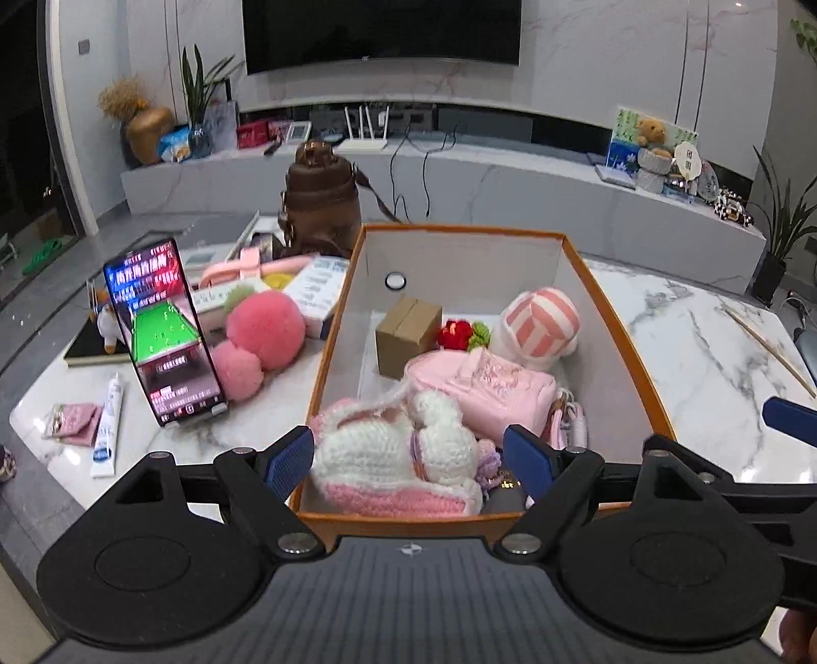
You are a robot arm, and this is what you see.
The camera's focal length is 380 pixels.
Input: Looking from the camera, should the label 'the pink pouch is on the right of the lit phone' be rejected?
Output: No
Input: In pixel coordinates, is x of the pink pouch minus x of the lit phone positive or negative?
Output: Positive
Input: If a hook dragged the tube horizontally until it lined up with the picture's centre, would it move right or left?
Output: Right
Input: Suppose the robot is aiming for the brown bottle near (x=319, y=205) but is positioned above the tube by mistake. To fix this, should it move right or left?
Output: Right
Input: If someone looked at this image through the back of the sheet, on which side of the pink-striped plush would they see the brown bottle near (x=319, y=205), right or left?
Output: Right
